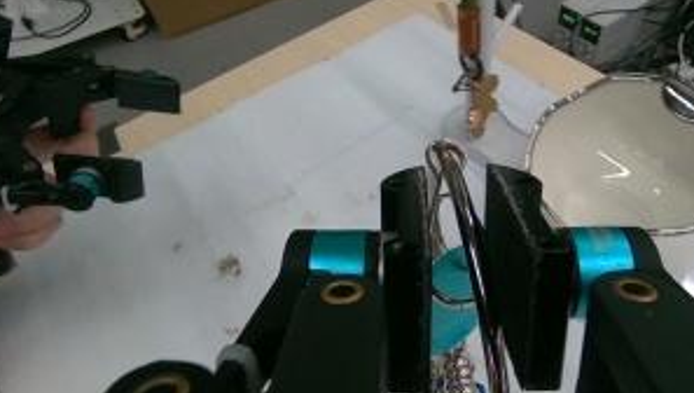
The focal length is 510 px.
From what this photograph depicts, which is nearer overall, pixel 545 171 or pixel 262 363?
pixel 262 363

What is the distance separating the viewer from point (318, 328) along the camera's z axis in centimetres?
6.2

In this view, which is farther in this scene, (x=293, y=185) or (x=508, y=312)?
(x=293, y=185)

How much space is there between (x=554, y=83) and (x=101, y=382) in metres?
0.476

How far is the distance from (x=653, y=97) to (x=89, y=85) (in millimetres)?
366

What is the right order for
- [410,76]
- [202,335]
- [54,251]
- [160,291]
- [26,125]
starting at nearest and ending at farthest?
[26,125]
[202,335]
[160,291]
[54,251]
[410,76]

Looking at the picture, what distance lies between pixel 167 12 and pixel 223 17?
0.195 metres

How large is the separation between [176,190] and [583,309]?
441 mm

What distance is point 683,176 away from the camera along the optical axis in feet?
1.050

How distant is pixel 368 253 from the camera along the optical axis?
0.083 m

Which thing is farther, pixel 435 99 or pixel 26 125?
pixel 435 99

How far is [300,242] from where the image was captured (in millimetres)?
87

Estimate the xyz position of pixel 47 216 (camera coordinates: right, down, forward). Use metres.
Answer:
(-0.187, 0.012, 0.342)

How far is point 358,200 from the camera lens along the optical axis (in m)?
0.432

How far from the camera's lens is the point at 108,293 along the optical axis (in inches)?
16.33

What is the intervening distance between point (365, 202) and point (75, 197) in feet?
0.730

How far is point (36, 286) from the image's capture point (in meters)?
0.431

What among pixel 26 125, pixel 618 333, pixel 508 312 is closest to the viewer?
pixel 618 333

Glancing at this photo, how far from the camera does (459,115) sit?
1.492ft

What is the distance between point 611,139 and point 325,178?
0.235 meters

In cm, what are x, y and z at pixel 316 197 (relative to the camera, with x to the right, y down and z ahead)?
(-2.5, 0.1, 44.2)

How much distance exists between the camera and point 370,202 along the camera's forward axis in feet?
1.405

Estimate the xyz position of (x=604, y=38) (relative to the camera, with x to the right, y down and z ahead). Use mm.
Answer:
(732, -451, 1365)
